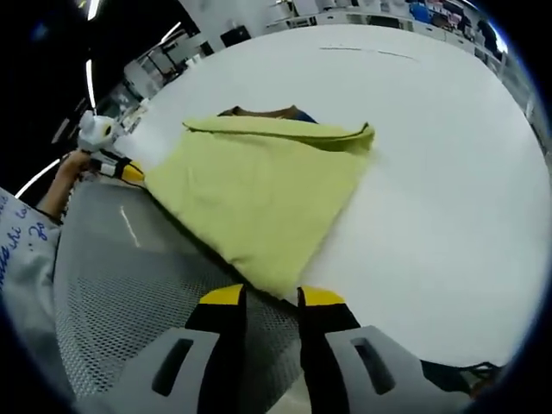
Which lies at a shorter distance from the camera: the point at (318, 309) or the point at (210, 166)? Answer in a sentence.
Of the point at (318, 309) and the point at (210, 166), the one in front from the camera's view is the point at (318, 309).

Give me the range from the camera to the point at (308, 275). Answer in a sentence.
Measured from the camera, the point at (308, 275) is 14.0 cm away.

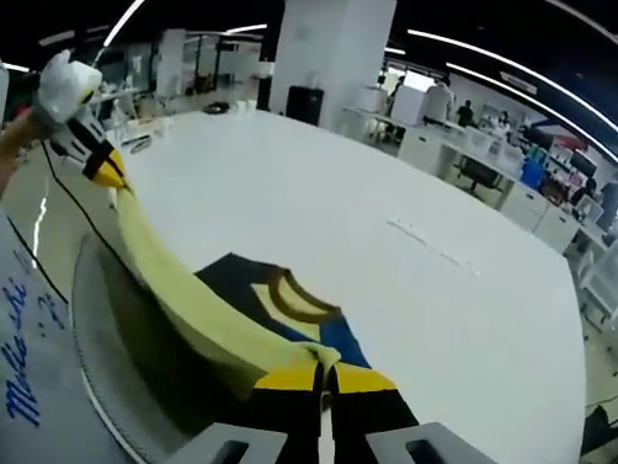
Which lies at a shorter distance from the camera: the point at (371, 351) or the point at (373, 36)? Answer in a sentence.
Of the point at (371, 351) and the point at (373, 36), the one in front from the camera's view is the point at (371, 351).

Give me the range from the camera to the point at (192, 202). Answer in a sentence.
Measured from the camera, the point at (192, 202) is 64.6 cm away.

